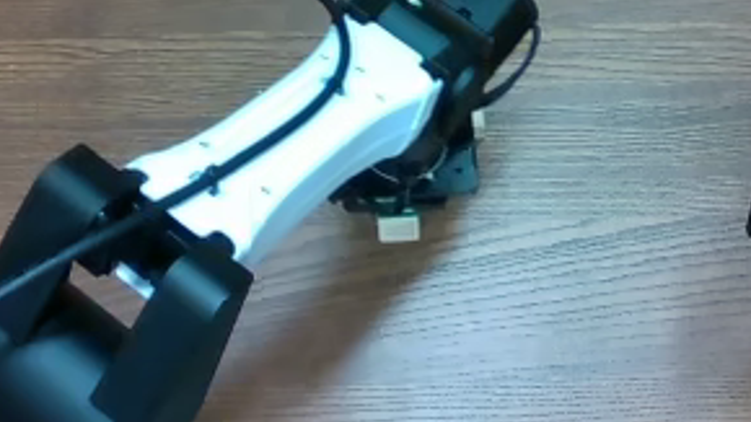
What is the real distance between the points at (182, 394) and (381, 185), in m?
0.315
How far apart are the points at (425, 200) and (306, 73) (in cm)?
25.8
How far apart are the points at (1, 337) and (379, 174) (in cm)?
31.9
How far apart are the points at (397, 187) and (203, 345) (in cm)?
32.7
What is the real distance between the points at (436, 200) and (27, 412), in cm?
37.2
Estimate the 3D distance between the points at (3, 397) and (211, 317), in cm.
9.9
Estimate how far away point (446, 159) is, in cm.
78.6
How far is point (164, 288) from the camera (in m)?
0.443
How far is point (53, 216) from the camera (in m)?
0.456
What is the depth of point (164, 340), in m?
0.444
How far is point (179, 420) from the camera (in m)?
0.489
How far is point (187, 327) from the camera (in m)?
0.441
